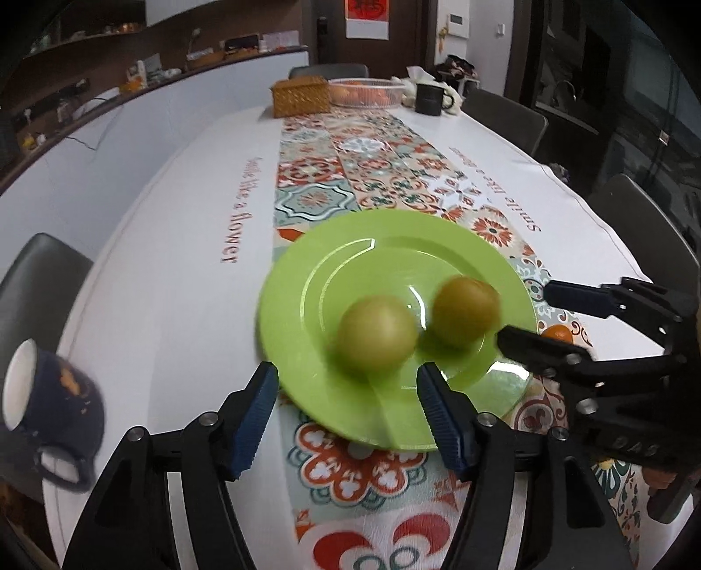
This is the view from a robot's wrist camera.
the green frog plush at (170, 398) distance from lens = Green frog plush not found.
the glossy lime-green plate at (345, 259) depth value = 0.235 meters.
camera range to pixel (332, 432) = 0.155 meters.
